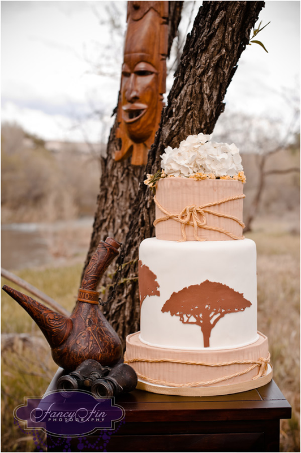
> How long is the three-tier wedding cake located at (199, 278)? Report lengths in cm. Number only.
45.3
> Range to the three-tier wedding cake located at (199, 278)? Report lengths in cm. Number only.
105.5
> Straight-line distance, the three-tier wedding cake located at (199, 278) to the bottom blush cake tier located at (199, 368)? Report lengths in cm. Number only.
15.1
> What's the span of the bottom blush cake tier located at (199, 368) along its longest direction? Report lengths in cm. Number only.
25.0
